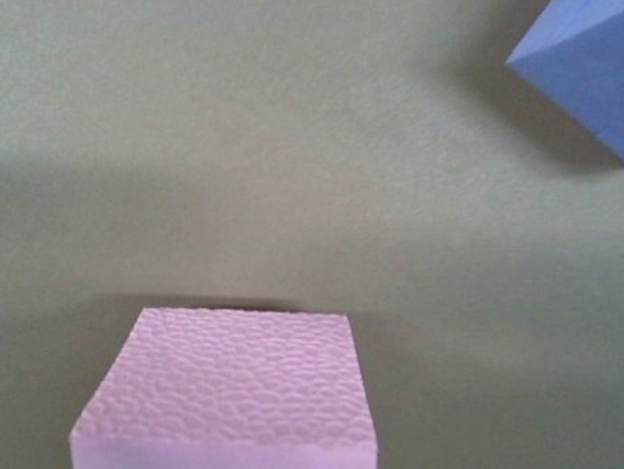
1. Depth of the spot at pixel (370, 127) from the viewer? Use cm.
about 17.7 cm
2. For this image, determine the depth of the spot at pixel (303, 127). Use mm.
about 174 mm
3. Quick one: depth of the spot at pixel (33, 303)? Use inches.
about 6.7 in
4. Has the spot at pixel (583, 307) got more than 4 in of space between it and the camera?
yep
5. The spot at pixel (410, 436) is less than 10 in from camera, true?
yep
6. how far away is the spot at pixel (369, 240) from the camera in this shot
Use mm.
about 181 mm
